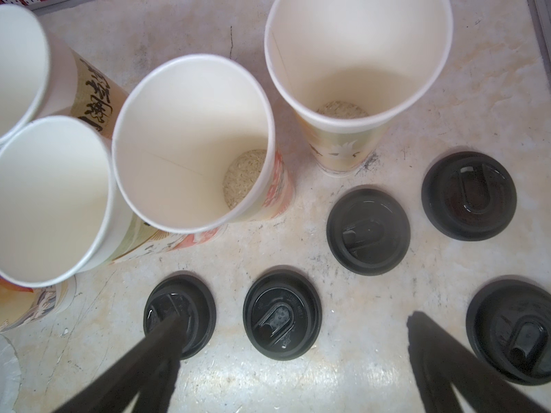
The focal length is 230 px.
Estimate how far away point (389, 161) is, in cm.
27.2
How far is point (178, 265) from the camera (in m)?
0.29
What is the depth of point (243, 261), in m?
0.28
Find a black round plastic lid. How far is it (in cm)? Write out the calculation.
Pixel: (282, 303)
Opposite edges: (243, 314), (321, 314)
Apparent size = 321 − 243 = 78 px
Actual size ≈ 8.6 cm
Distance = focal length × actual size / apparent size = 230 × 8.6 / 78 = 25.4 cm
